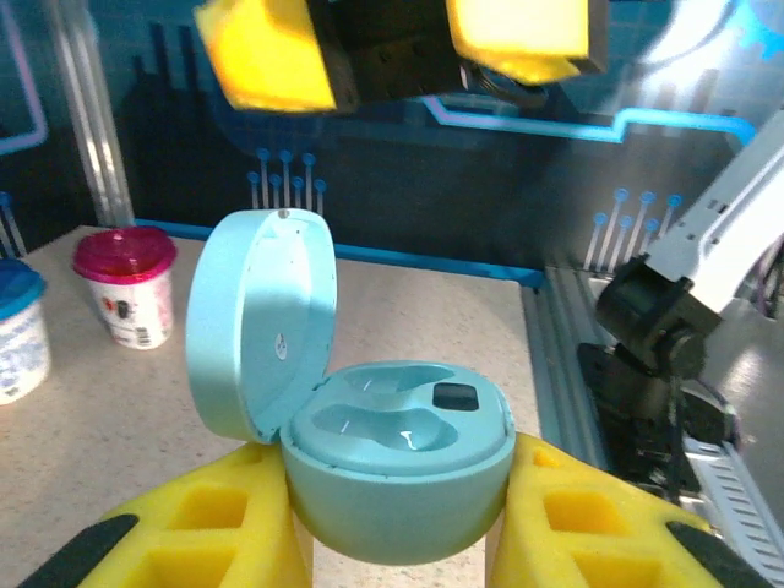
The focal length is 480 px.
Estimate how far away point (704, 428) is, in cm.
46.1
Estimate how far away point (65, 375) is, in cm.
46.8
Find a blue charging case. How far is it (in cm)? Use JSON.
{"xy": [401, 502], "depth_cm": 6.3}
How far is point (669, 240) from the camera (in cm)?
39.5
